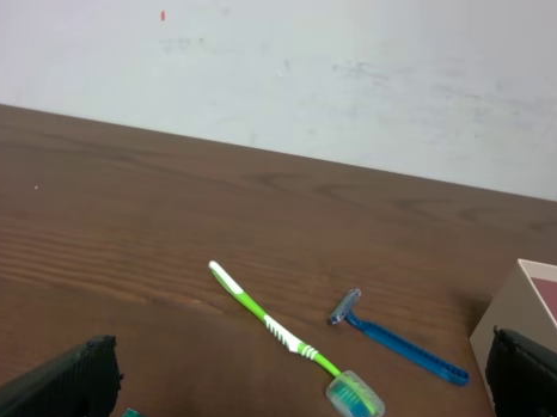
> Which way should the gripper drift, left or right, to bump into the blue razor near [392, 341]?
right
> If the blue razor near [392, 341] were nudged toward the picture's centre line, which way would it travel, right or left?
left
